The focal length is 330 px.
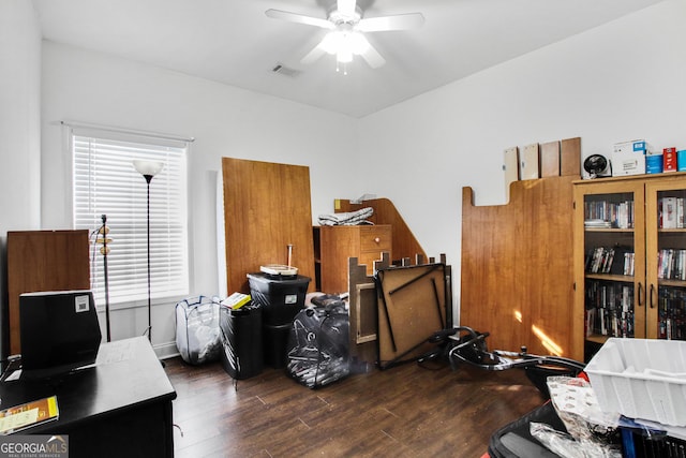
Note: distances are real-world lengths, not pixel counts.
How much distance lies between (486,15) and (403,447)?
293 centimetres

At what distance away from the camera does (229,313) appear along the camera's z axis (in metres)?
2.79

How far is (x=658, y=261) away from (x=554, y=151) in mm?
1116

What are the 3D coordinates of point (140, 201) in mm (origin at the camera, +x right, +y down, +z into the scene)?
(-1894, -261, 3141)

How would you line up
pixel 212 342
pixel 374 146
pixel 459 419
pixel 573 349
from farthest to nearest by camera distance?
pixel 374 146, pixel 212 342, pixel 573 349, pixel 459 419

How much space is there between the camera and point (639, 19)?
8.02 ft

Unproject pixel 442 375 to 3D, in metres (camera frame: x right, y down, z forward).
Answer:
(0.83, 1.23, 2.80)

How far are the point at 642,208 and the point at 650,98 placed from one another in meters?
0.84

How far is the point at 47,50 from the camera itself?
270 cm

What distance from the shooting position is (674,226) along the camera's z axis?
2.17 meters

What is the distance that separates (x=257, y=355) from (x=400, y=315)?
1283 millimetres

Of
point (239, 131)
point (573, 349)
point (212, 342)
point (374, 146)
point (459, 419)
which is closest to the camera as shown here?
point (459, 419)

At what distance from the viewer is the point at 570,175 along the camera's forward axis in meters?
2.74

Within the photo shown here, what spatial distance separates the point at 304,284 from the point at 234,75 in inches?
87.0

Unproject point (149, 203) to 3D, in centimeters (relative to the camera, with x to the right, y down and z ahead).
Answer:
(-180, -24, 312)

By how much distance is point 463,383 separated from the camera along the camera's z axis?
8.74 feet

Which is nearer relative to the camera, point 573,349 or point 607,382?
point 607,382

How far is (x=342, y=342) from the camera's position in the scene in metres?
2.79

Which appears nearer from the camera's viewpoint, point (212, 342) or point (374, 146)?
point (212, 342)

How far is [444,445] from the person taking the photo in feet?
6.25

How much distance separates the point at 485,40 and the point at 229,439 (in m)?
3.46

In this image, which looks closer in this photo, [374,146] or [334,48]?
[334,48]

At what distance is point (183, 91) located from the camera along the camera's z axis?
3.32m
